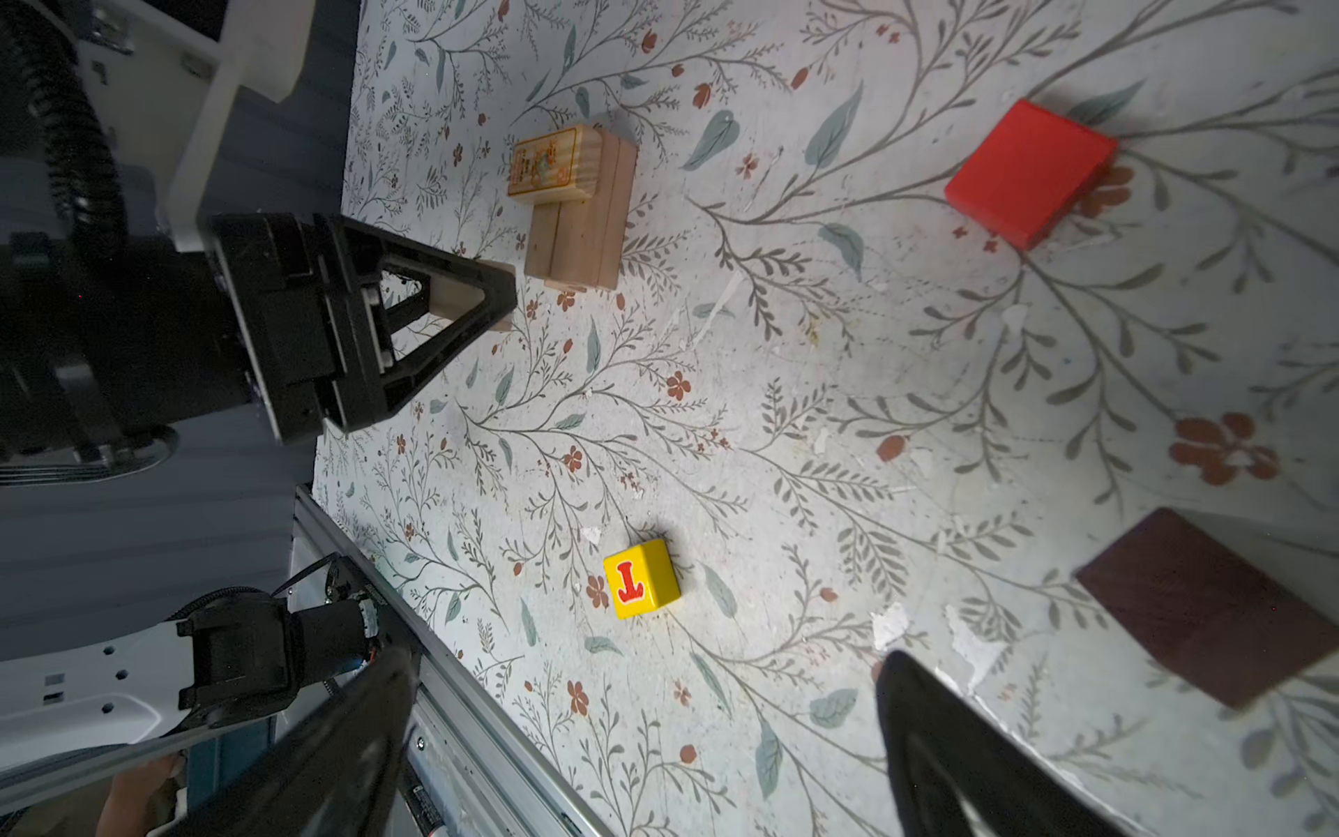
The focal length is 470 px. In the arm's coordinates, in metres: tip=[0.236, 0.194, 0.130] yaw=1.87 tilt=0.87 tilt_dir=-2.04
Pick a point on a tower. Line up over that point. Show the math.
Tower: at (580, 210)
Spot straight below the gripper: (838, 567)
Offset right in the picture ≈ -0.116 m
Offset up in the picture ≈ 0.163 m
Picture right, in the arm's axes = (cos(yaw), sin(yaw)) = (cos(1.87), sin(1.87)) = (-0.295, 0.956)
Picture up, in the arm's axes = (-sin(yaw), cos(yaw)) = (-0.956, -0.295)
Move = offset right * picture right + offset up * picture up = -0.116 * (-0.295, 0.956) + 0.163 * (-0.956, -0.295) = (-0.122, -0.159) m
New position = tip + move = (0.236, 0.194) + (-0.122, -0.159) = (0.114, 0.035) m
Distance to move = sqrt((-0.122)^2 + (-0.159)^2) = 0.200 m
Lined up already (within 0.02 m)? 0.200 >= 0.02, so no
